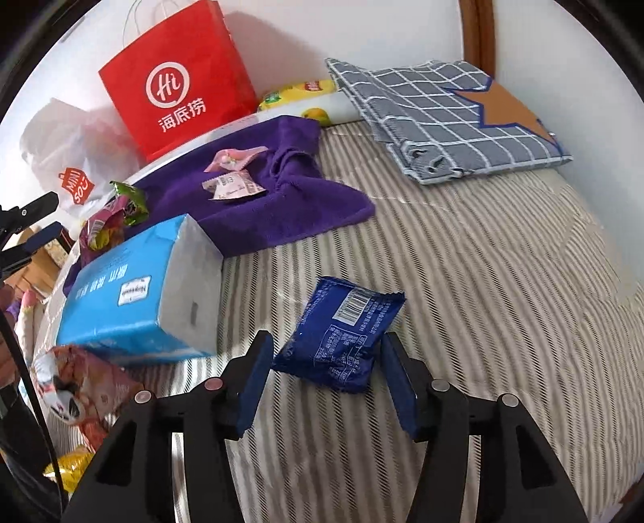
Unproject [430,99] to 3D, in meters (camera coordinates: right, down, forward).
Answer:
(0.137, -0.233, 0.249)

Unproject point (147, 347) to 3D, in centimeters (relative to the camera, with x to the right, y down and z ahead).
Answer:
(-10.5, 4.3, 11.3)

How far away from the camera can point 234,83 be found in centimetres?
27.1

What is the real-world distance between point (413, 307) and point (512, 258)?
0.281 ft

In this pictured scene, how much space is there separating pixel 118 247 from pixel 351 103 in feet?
1.07

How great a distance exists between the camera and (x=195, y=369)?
136 millimetres

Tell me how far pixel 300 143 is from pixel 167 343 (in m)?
0.23

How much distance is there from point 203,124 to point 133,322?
35.9 cm

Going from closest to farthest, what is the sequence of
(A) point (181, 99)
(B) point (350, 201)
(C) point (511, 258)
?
(C) point (511, 258), (B) point (350, 201), (A) point (181, 99)

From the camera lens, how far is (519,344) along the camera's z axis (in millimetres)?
106

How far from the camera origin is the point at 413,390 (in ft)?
0.24

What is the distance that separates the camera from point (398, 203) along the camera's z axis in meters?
0.19

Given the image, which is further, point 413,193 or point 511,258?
point 413,193

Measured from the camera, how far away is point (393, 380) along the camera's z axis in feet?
0.30

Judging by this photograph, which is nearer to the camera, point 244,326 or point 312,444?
point 312,444

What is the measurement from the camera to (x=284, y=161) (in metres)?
0.18

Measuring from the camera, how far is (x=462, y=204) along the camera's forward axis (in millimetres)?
175

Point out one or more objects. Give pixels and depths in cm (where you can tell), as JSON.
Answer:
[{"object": "folded checked cloth", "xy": [447, 120], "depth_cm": 21.6}, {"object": "blue tissue pack", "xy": [136, 293], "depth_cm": 10.5}, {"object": "candies", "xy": [233, 177], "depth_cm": 22.2}, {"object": "dark blue snack packet", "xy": [342, 334]}, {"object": "striped bedspread", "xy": [483, 262], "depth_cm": 14.2}, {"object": "towel", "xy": [281, 200], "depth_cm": 16.1}]
